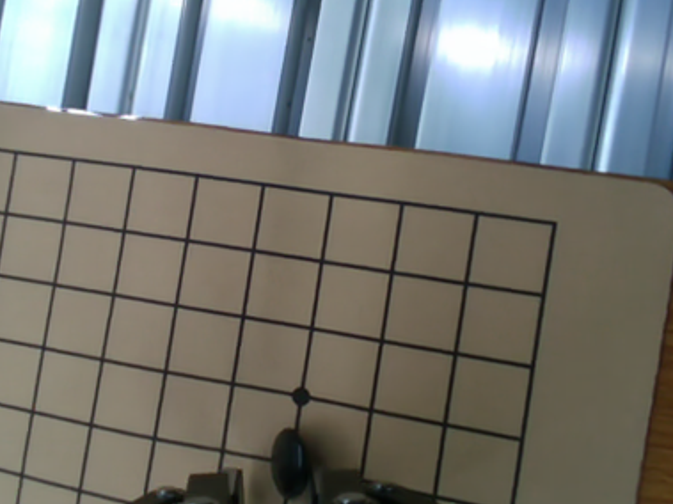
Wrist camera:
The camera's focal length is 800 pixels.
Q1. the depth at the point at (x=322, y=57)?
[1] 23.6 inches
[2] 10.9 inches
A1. 2

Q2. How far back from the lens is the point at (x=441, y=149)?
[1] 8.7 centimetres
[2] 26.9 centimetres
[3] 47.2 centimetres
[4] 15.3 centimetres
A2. 2

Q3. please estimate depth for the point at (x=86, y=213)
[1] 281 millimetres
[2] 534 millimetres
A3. 1

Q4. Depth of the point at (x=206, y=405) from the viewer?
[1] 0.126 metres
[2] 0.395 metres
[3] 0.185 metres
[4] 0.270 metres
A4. 4

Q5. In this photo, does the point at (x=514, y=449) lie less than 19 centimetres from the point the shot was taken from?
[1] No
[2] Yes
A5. 1

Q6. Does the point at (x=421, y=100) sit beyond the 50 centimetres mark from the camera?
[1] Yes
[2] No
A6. 2

